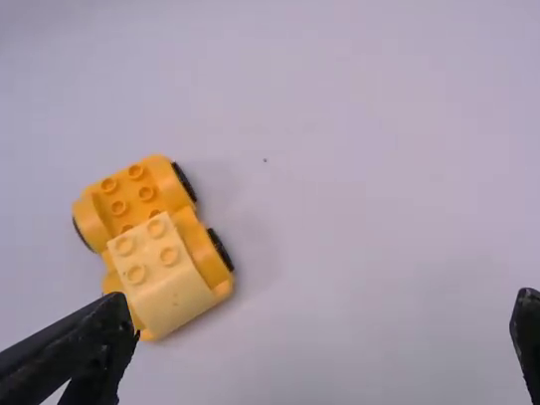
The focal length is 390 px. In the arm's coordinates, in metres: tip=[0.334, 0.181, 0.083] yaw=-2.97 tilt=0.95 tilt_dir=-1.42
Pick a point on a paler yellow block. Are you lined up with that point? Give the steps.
Paler yellow block: pixel (160, 276)
Where the gripper would land, going straight down: (317, 350)
Error right in the image ≈ -0.073 m
Error up in the image ≈ 0.029 m
Image right, in the arm's axes = (cos(yaw), sin(yaw)) = (cos(-2.97), sin(-2.97)) = (-0.985, -0.171)
Image up, in the arm's axes = (-sin(yaw), cos(yaw)) = (0.171, -0.985)
Move = error right × image right + error up × image up = -0.073 × (-0.985, -0.171) + 0.029 × (0.171, -0.985) = (0.077, -0.016) m
New position = tip + move = (0.334, 0.181) + (0.077, -0.016) = (0.411, 0.165) m
Distance to move = √(0.077² + (-0.016)²) = 0.079 m
Lined up (within 0.02 m)? 0.079 ≥ 0.02, so no
